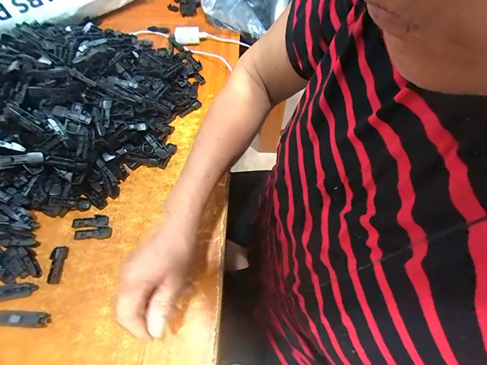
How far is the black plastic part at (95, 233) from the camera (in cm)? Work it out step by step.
Endpoints: (74, 235), (112, 232)
Actual size ≈ 5.7 cm
Size in pixels = sqrt((112 - 74)^2 + (235 - 232)^2) = 38 px
Focal length ≈ 250 px
Depth = focal length * actual size / size in pixels = 250 * 5.7 / 38 = 37.5 cm
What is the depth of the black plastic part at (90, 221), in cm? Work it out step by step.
Endpoints: (72, 221), (109, 220)
Actual size ≈ 5.6 cm
Size in pixels = sqrt((109 - 72)^2 + (221 - 220)^2) = 37 px
Depth = focal length * actual size / size in pixels = 250 * 5.6 / 37 = 37.8 cm
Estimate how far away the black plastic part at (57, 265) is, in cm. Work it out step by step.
Endpoints: (62, 246), (51, 284)
Actual size ≈ 5.6 cm
Size in pixels = sqrt((62 - 51)^2 + (284 - 246)^2) = 40 px
Depth = focal length * actual size / size in pixels = 250 * 5.6 / 40 = 35.0 cm
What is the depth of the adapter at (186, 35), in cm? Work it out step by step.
Endpoints: (174, 35), (199, 35)
Actual size ≈ 5.9 cm
Size in pixels = 199 - 174 = 25 px
Depth = focal length * actual size / size in pixels = 250 * 5.9 / 25 = 59.0 cm
